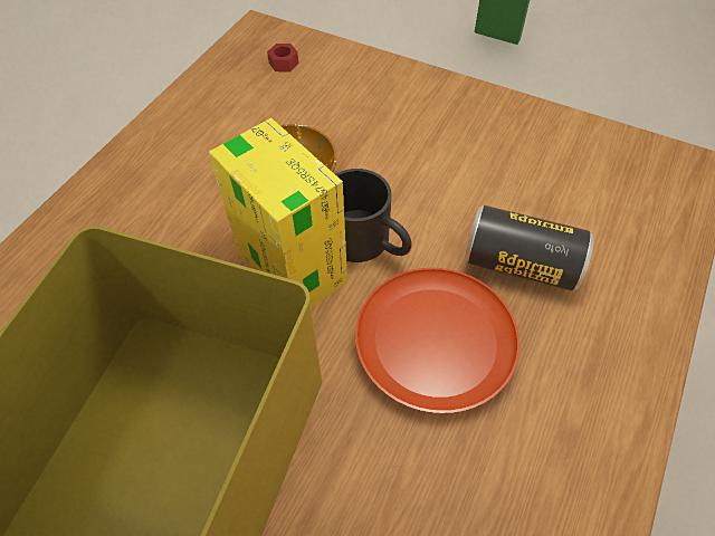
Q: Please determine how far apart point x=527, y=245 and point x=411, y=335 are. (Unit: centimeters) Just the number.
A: 15.1
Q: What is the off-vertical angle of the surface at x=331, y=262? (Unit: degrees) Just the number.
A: 0
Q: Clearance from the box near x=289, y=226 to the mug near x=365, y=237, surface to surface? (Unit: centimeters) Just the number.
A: 1.2
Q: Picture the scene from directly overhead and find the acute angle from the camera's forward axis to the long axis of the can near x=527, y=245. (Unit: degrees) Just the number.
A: 70
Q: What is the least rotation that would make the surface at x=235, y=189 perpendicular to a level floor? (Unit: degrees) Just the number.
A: 0
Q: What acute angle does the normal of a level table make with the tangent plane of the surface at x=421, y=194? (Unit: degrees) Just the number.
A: 90
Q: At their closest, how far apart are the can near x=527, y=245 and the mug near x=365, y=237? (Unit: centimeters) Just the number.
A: 5.8
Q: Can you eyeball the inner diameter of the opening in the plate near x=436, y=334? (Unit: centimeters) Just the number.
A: 16.1
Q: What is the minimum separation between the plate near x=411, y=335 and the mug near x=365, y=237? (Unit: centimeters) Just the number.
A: 1.7
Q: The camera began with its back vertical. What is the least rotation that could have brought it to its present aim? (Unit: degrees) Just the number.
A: 55
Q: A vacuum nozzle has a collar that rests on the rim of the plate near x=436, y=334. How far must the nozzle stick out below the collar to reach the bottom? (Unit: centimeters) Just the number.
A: 1.2
